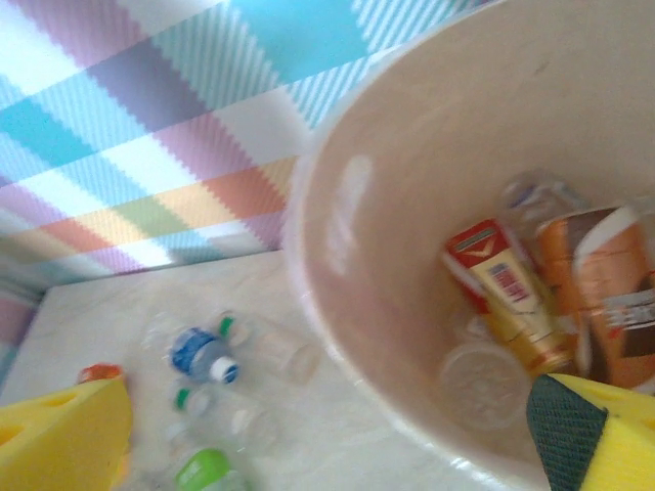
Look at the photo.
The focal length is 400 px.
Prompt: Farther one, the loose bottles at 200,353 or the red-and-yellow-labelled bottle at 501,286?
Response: the loose bottles

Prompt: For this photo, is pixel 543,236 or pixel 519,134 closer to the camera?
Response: pixel 543,236

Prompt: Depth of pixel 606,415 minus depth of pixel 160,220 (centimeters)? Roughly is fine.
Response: -54 cm

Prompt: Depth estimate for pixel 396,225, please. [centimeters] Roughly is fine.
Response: 32 cm

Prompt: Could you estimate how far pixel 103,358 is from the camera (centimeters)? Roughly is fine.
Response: 67 cm

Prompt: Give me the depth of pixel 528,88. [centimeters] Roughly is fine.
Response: 28 cm

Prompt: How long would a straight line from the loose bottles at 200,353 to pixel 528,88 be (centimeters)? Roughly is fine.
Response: 46 cm

